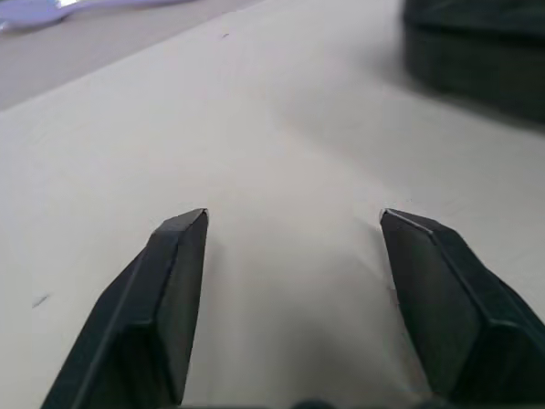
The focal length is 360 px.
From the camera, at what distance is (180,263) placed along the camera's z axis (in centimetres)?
7.6

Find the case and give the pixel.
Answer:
(485,46)

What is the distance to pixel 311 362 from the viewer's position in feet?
0.286

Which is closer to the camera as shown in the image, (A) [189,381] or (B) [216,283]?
(A) [189,381]

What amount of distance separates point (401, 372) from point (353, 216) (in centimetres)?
4.8

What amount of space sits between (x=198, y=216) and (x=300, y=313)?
0.039 metres

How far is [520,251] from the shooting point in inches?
3.53

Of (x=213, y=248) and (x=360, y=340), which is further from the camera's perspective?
(x=213, y=248)

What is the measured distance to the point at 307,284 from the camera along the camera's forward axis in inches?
4.00

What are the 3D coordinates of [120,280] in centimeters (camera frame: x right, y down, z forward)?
(-2.9, 1.4, 6.7)

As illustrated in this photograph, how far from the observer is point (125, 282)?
67mm

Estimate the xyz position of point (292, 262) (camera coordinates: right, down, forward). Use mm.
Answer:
(6, 17, 108)

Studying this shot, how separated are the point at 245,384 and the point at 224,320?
0.060ft

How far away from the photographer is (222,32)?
25.8 cm

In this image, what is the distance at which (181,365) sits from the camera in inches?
2.95

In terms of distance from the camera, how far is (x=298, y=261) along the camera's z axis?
0.353 ft

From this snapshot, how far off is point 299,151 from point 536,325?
9.9cm
